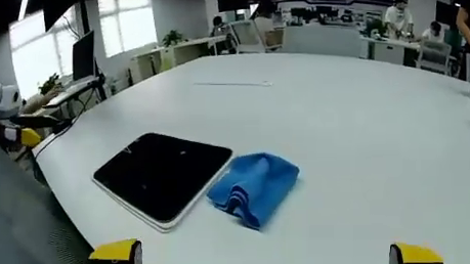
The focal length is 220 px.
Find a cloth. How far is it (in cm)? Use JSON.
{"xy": [254, 186], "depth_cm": 22.5}
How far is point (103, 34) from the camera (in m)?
3.306
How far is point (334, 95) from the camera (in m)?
0.494
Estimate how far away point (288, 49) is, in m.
1.181
